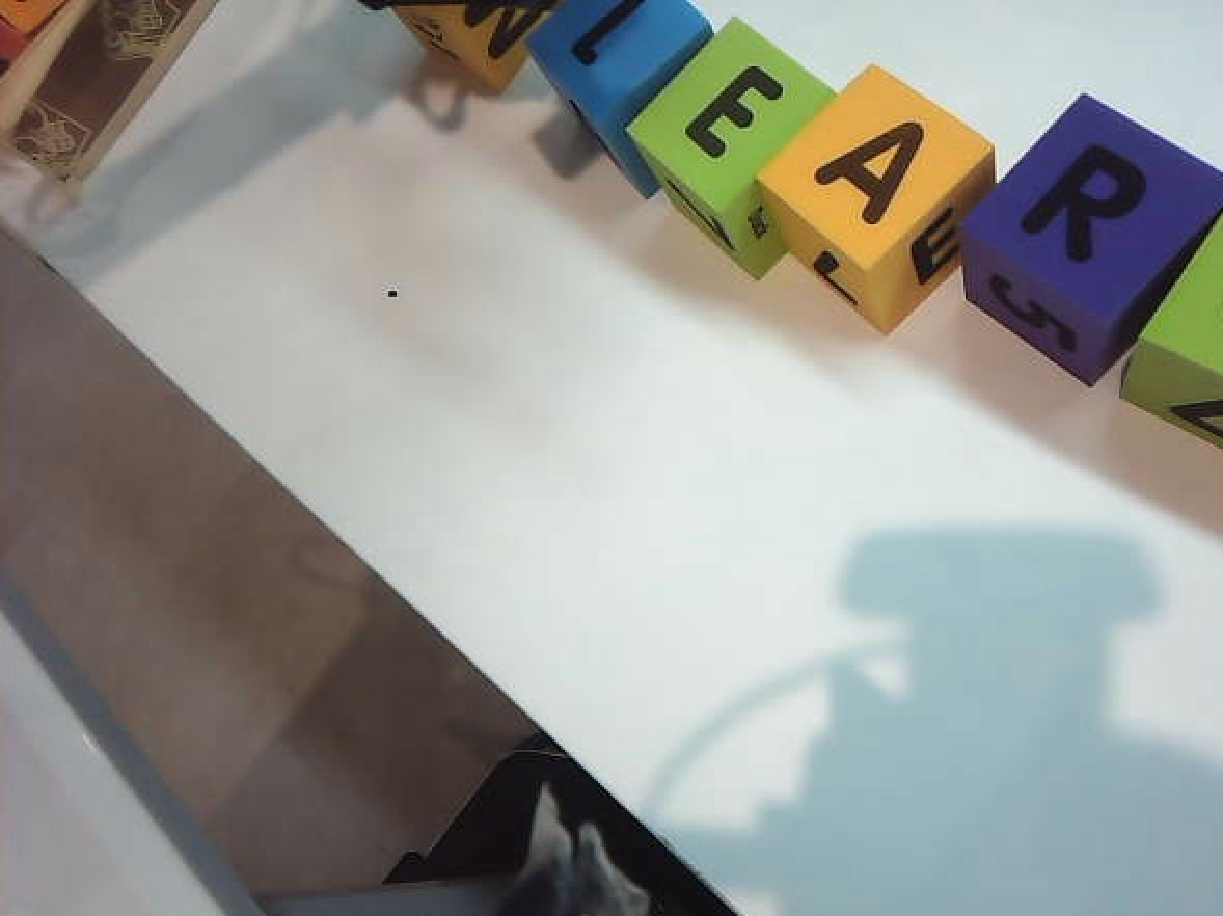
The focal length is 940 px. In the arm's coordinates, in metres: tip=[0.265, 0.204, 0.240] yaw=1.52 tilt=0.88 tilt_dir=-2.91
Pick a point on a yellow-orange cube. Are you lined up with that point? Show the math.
Yellow-orange cube: pixel (871, 192)
Going straight down, the gripper lands at: (863, 808)
Error right in the picture ≈ 0.017 m
Error up in the picture ≈ 0.176 m
Picture right, in the arm's axes = (cos(yaw), sin(yaw)) = (cos(1.52), sin(1.52)) = (0.051, 0.999)
Picture up, in the arm's axes = (-sin(yaw), cos(yaw)) = (-0.999, 0.051)
Move = error right × picture right + error up × picture up = 0.017 × (0.051, 0.999) + 0.176 × (-0.999, 0.051) = (-0.175, 0.026) m
Goal = tip + move = (0.265, 0.204) + (-0.175, 0.026) = (0.090, 0.230) m
Length of the move = √((-0.175)² + 0.026²) = 0.177 m
Lined up (within 0.02 m)? 0.177 ≥ 0.02, so no
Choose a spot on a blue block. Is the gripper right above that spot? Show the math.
Blue block: pixel (1074, 248)
Going straight down, the gripper lands at: (863, 808)
Error right in the picture ≈ 0.070 m
Error up in the picture ≈ 0.148 m
Picture right, in the arm's axes = (cos(yaw), sin(yaw)) = (cos(1.52), sin(1.52)) = (0.051, 0.999)
Picture up, in the arm's axes = (-sin(yaw), cos(yaw)) = (-0.999, 0.051)
Move = error right × picture right + error up × picture up = 0.070 × (0.051, 0.999) + 0.148 × (-0.999, 0.051) = (-0.144, 0.077) m
Goal = tip + move = (0.265, 0.204) + (-0.144, 0.077) = (0.121, 0.281) m
Length of the move = √((-0.144)² + 0.077²) = 0.163 m
Lined up (within 0.02 m)? 0.163 ≥ 0.02, so no
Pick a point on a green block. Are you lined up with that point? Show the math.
Green block: pixel (742, 98)
Going straight down, the gripper lands at: (863, 808)
Error right in the picture ≈ -0.022 m
Error up in the picture ≈ 0.217 m
Picture right, in the arm's axes = (cos(yaw), sin(yaw)) = (cos(1.52), sin(1.52)) = (0.051, 0.999)
Picture up, in the arm's axes = (-sin(yaw), cos(yaw)) = (-0.999, 0.051)
Move = error right × picture right + error up × picture up = -0.022 × (0.051, 0.999) + 0.217 × (-0.999, 0.051) = (-0.218, -0.011) m
Goal = tip + move = (0.265, 0.204) + (-0.218, -0.011) = (0.047, 0.193) m
Length of the move = √((-0.218)² + (-0.011)²) = 0.218 m
Lined up (within 0.02 m)? 0.218 ≥ 0.02, so no
